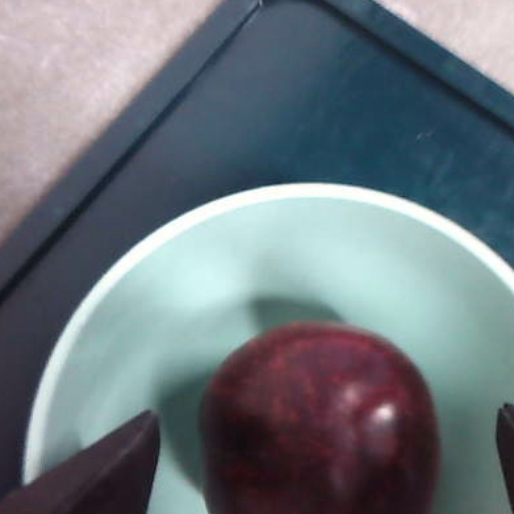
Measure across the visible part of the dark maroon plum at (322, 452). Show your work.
Actual size ≈ 5.2 cm
Opposite edges: (204, 452), (438, 452)
Size in pixels = 438 − 204 = 234 px
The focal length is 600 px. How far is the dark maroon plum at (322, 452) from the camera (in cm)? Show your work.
Depth = focal length × actual size / size in pixels = 600 × 5.2 / 234 = 13.3 cm
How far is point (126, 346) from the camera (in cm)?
14.6
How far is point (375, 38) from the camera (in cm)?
22.3
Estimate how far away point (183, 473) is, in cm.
17.2
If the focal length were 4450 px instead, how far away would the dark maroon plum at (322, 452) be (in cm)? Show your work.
Depth = focal length × actual size / size in pixels = 4450 × 5.2 / 234 = 98.9 cm
